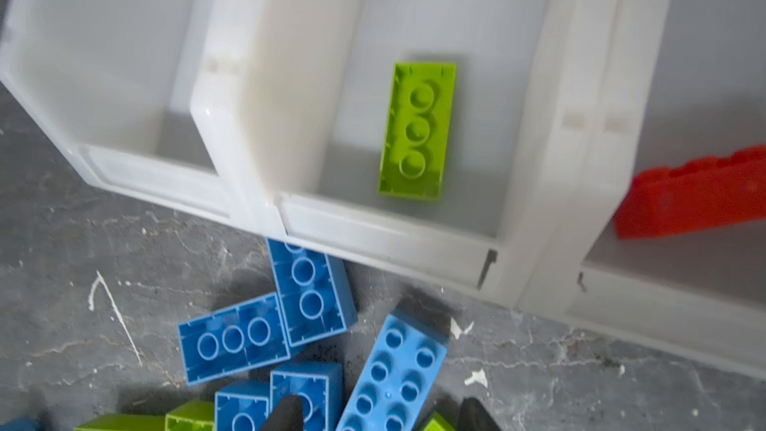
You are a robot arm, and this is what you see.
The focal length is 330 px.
Estimate how much forward motion is left before the fingertips come level with the white bins located at x=246, y=97. Reply in plain English.
=> 2.4 inches from the fingertips.
Tell me how the hand must move, in its own frame, to be at the green brick located at x=417, y=131. Reply in plain English.
=> Move 0.8 inches to the right, 2.1 inches up and 4.1 inches forward.
Estimate how much forward motion is left before the fingertips come level with the red brick located at x=745, y=190. Reply in plain English.
=> 1.7 inches more.
how much to move the arm left or right and up or down so it lines up with the red brick located at x=745, y=190
Reply in plain English.
=> Slide 5.0 inches to the right and 1.8 inches up.
The white bins located at x=246, y=97: does the gripper go up or down in its camera picture to point straight at it? Reply in plain English.
=> Move up in the image.
Left or right of the claw is the white bins located at x=246, y=97? Reply in plain English.
=> Pretty sure it's left.
